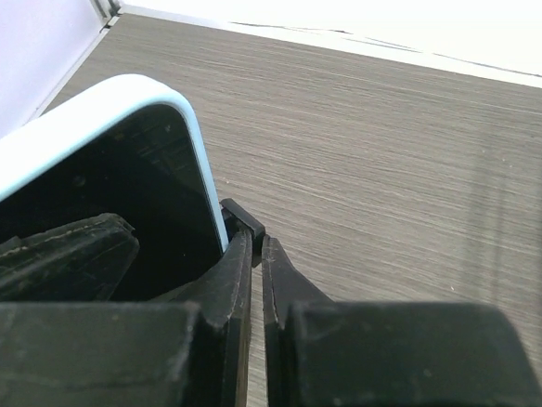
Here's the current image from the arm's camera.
- the depth at the spot at column 349, row 64?
a. 17.9 in b. 9.5 in c. 33.7 in
- a
- What's the camera depth reading for the spot at column 213, row 58?
a. 27.8 in b. 19.0 in c. 13.0 in d. 8.8 in
- b
- whats closer to the camera the spot at column 347, row 242 or the spot at column 444, row 356
a. the spot at column 444, row 356 b. the spot at column 347, row 242
- a
